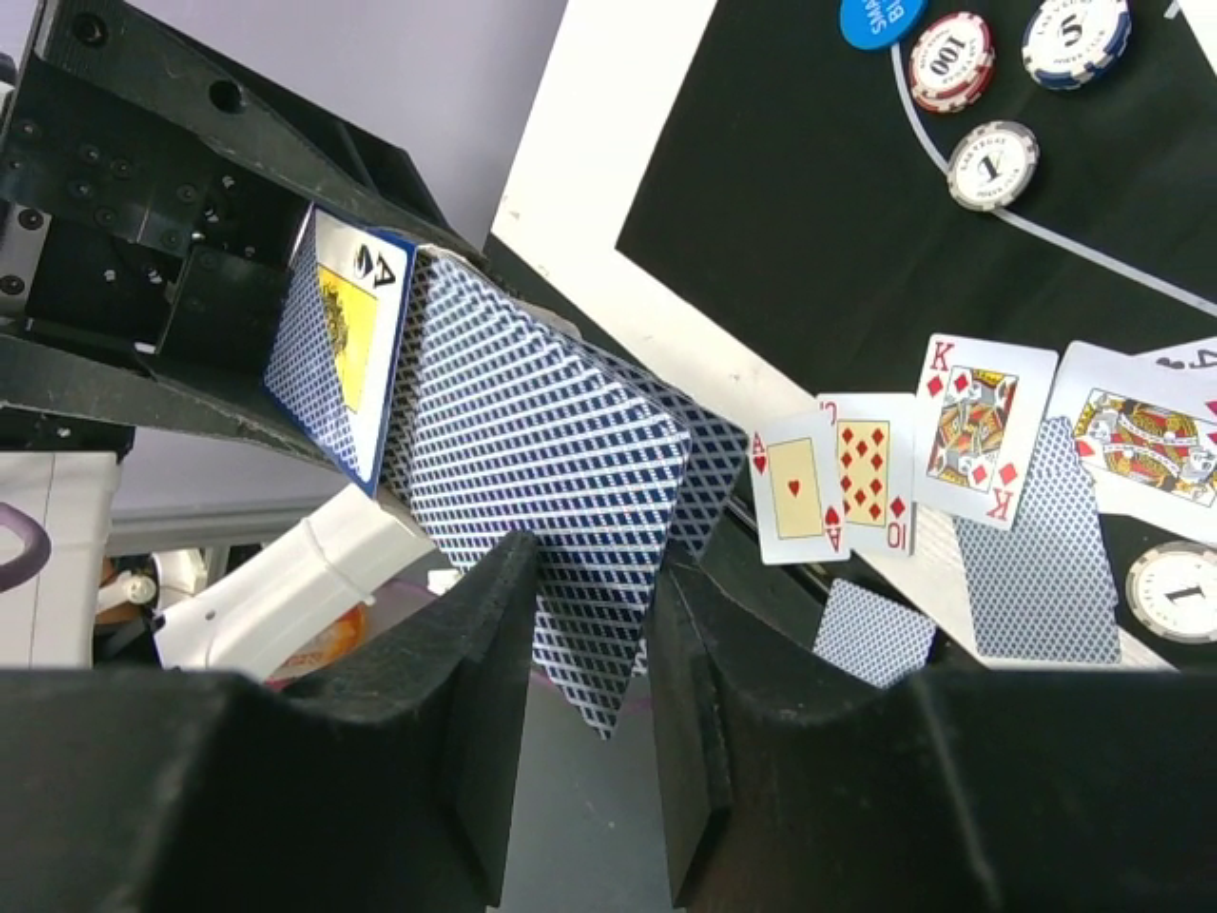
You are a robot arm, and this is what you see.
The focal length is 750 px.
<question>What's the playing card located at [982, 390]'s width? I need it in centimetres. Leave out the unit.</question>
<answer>5.7</answer>
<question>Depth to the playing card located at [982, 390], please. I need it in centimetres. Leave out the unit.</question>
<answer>36.9</answer>
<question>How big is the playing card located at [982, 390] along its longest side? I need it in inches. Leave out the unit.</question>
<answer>3.4</answer>
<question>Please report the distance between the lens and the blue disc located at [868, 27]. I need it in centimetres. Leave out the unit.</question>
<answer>40.6</answer>
